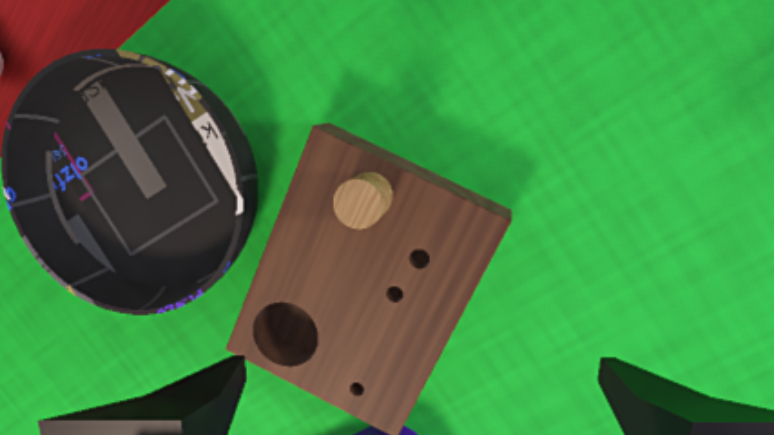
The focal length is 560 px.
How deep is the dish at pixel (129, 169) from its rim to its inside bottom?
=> 22 mm
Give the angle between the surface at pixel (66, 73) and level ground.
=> 83°
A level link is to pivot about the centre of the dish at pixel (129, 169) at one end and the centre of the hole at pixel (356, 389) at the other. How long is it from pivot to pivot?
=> 134 mm
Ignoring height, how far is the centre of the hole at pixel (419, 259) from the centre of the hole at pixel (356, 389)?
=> 66 mm
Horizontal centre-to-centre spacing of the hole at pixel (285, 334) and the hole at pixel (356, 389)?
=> 39 mm
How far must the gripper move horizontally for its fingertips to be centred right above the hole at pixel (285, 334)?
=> 72 mm
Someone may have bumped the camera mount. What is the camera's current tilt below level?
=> 73°
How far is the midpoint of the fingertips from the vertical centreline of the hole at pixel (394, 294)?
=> 20 mm
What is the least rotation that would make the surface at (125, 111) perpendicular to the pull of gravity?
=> 0°
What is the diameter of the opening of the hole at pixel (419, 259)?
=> 8 mm
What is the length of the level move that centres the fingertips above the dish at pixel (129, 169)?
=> 146 mm
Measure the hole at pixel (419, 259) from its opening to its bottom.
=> 7 mm
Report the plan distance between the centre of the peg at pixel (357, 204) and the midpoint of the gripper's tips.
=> 51 mm
